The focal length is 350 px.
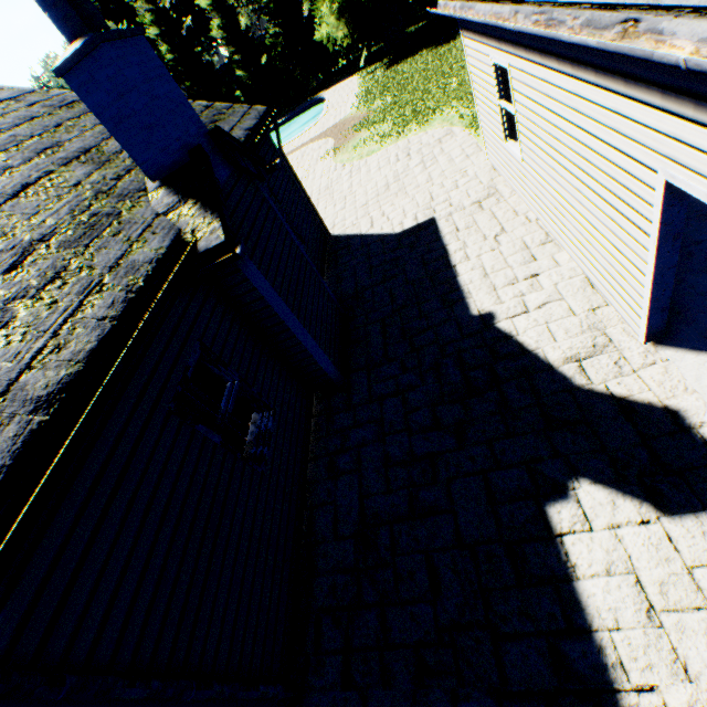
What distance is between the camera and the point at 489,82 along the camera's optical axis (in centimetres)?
680

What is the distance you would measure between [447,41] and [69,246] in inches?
1011

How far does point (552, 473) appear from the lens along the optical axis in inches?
154

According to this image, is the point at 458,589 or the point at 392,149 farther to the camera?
the point at 392,149

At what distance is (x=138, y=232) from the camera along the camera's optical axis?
3938mm

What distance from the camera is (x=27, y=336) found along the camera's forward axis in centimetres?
270

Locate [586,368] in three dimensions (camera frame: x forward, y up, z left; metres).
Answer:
(4.51, -0.19, -2.97)

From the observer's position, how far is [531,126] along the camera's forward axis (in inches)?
216

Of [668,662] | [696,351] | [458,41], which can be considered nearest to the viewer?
[668,662]

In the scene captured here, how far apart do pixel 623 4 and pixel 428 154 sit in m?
9.80

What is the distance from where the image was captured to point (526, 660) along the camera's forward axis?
10.1 feet

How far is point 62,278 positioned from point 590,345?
599 cm

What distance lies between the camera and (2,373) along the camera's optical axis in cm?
245

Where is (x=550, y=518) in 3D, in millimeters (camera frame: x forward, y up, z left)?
(3666, -1713, -2045)

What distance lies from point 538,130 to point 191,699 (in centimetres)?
767

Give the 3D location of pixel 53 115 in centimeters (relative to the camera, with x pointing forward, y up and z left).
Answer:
(556, 374, 472)

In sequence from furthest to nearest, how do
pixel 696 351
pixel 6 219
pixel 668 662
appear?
pixel 696 351 > pixel 6 219 > pixel 668 662

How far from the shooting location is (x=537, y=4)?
143 inches

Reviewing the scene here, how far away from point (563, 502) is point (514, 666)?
1.55 m

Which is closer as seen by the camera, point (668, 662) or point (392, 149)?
point (668, 662)

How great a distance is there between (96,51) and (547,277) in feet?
20.9

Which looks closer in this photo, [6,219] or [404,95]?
[6,219]

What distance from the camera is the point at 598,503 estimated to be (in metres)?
3.57
